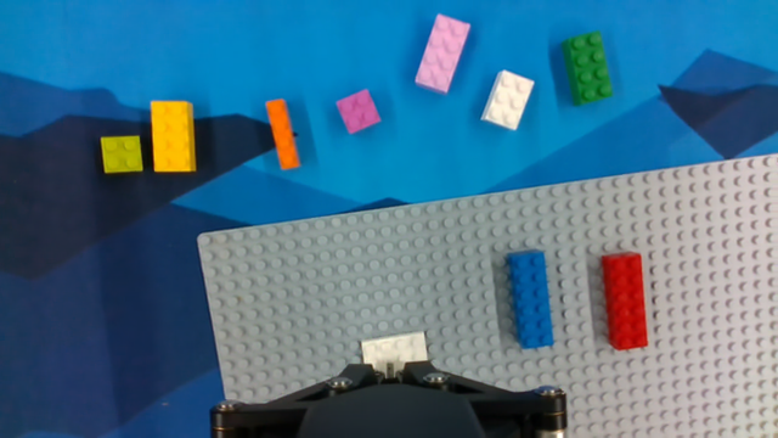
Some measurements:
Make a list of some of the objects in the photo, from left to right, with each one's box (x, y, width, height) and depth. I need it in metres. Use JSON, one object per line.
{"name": "lime green lego brick", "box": [101, 136, 42, 38], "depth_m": 0.255}
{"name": "yellow lego brick", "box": [151, 101, 46, 72], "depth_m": 0.257}
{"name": "gray lego baseplate", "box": [198, 156, 580, 281], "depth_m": 0.281}
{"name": "orange lego brick", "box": [266, 100, 34, 70], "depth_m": 0.258}
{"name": "pink lego brick", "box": [337, 90, 43, 44], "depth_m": 0.261}
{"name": "pink lego brick", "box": [416, 15, 54, 79], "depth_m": 0.258}
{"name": "blue lego brick", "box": [508, 251, 45, 97], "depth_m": 0.272}
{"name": "dark green lego brick", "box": [563, 32, 50, 74], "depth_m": 0.264}
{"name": "red lego brick", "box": [602, 253, 46, 97], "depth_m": 0.274}

